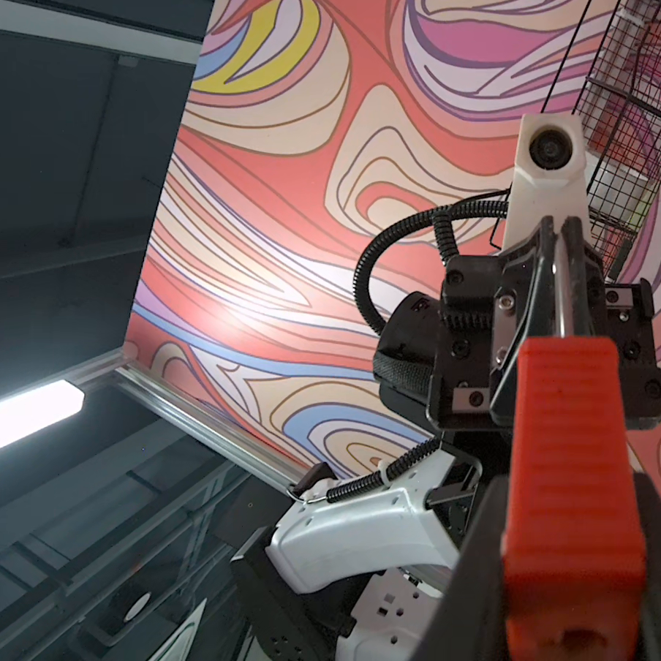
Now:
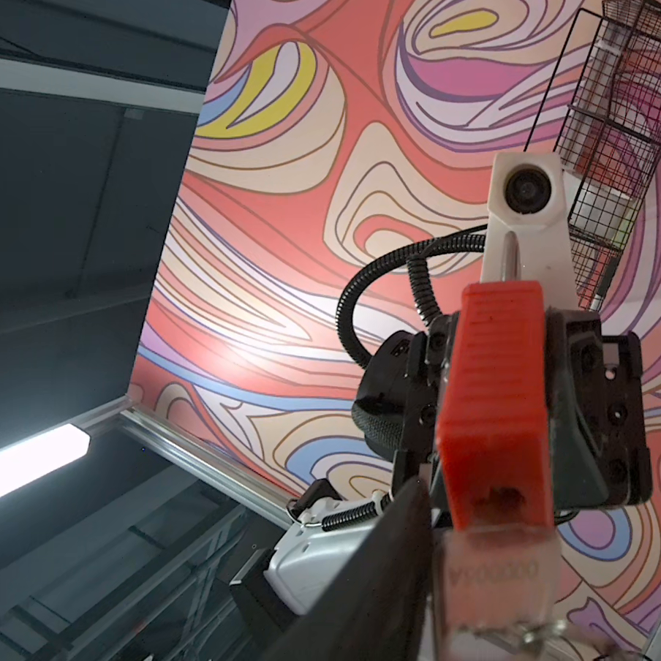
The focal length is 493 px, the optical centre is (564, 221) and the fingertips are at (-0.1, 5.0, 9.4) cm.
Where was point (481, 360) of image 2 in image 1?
[552, 454]
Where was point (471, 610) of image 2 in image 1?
out of view
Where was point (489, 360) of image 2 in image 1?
[562, 453]
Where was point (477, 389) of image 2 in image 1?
[550, 498]
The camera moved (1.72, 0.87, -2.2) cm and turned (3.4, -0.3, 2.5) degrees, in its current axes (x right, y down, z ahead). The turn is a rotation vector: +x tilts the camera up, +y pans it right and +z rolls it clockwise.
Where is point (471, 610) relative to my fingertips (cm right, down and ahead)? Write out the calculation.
Same point in image 1: out of view, so can't triangulate
Depth by eye ~ 8.7 cm
Right of the camera ~ -1.6 cm
Down from the camera ~ 6.5 cm
Offset = (right, down, depth) - fingertips = (-1.6, 6.5, 8.7) - (-0.1, 5.0, 9.4) = (-1.5, 1.5, -0.7) cm
Would the fingertips close on that exact spot? yes
